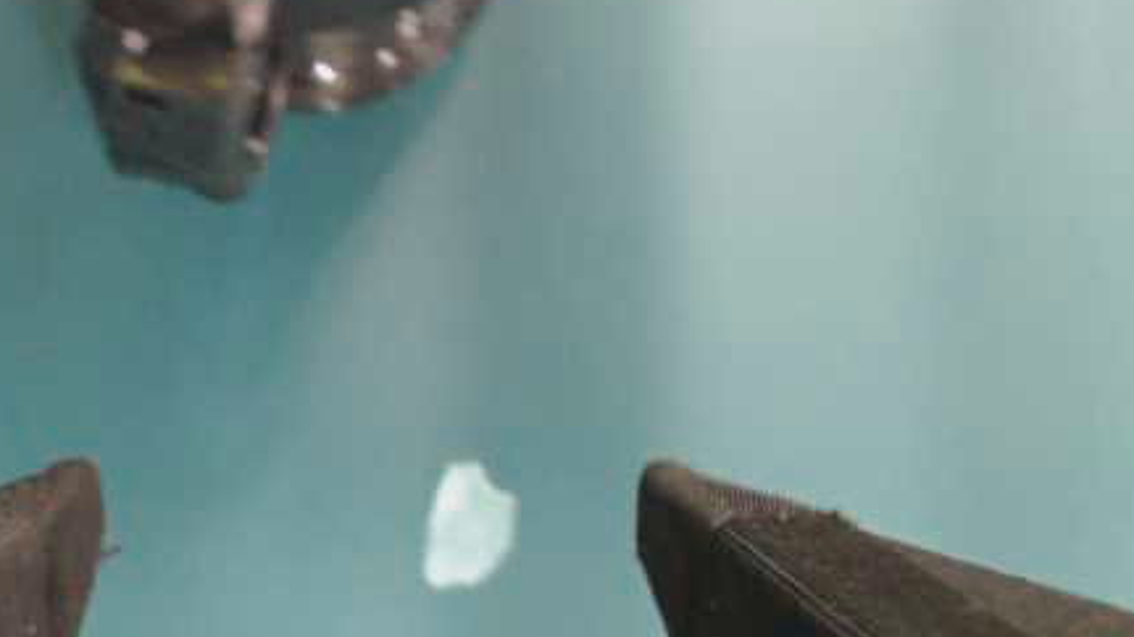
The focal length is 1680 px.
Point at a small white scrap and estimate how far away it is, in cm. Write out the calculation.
Pixel: (469, 530)
Edges: (467, 588), (476, 462)
Size in the image = √((476 − 467)² + (588 − 462)²) = 126 px
Real size ≈ 1.9 cm
Distance = focal length × real size / size in the image = 1680 × 1.9 / 126 = 25.3 cm
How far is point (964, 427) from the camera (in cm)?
25.4
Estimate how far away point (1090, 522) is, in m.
0.252
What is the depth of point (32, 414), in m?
0.249
